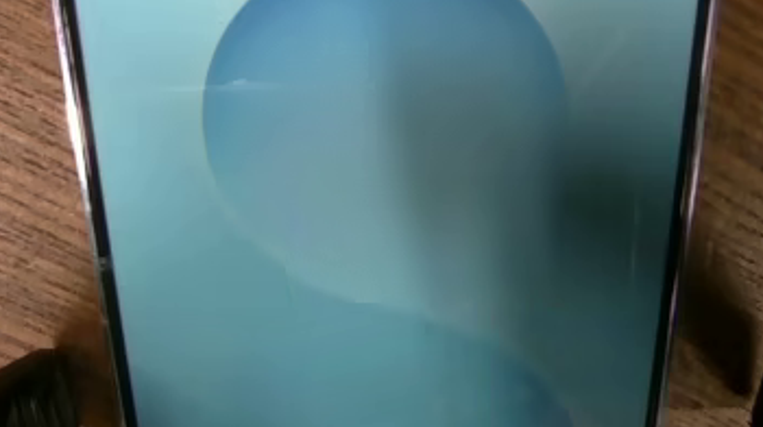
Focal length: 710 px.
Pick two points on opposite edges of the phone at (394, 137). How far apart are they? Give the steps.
Real span ≈ 7.8 cm
Endpoints: (73, 137), (698, 137)
Span in pixels = 698 - 73 = 625 px
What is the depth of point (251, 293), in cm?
9.1
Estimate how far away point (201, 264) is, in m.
0.090
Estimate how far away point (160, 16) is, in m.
0.081
